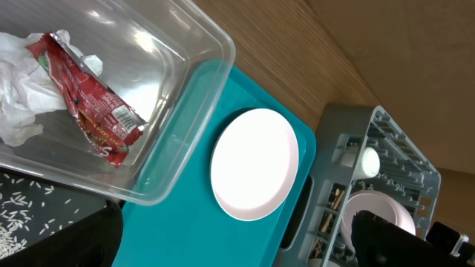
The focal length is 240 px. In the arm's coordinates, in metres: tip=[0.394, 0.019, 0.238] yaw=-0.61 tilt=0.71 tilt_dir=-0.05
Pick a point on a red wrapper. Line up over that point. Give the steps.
Red wrapper: pixel (106, 117)
Spot straight below the gripper: (124, 146)
Gap right in the picture ≈ -0.017 m
Gap up in the picture ≈ 0.032 m
Picture right, in the arm's axes = (cos(yaw), sin(yaw)) = (cos(-0.61), sin(-0.61)) = (0.820, -0.573)
Picture up, in the arm's axes = (-sin(yaw), cos(yaw)) = (0.573, 0.820)
Move = gap right × picture right + gap up × picture up = -0.017 × (0.820, -0.573) + 0.032 × (0.573, 0.820) = (0.004, 0.036) m
Goal = tip + move = (0.394, 0.019) + (0.004, 0.036) = (0.398, 0.055) m
Length of the move = √(0.004² + 0.036²) = 0.036 m
Lined up before moving (within 0.02 m)? 0.036 ≥ 0.02, so no
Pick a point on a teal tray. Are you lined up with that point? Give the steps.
Teal tray: pixel (182, 233)
Spot straight below the gripper: (124, 146)
Gap right in the picture ≈ 0.079 m
Gap up in the picture ≈ -0.139 m
Picture right, in the arm's axes = (cos(yaw), sin(yaw)) = (cos(-0.61), sin(-0.61)) = (0.820, -0.573)
Picture up, in the arm's axes = (-sin(yaw), cos(yaw)) = (0.573, 0.820)
Move = gap right × picture right + gap up × picture up = 0.079 × (0.820, -0.573) + (-0.139) × (0.573, 0.820) = (-0.015, -0.159) m
Goal = tip + move = (0.394, 0.019) + (-0.015, -0.159) = (0.379, -0.140) m
Length of the move = √((-0.015)² + (-0.159)²) = 0.160 m
Lined up (within 0.02 m)? 0.160 ≥ 0.02, so no
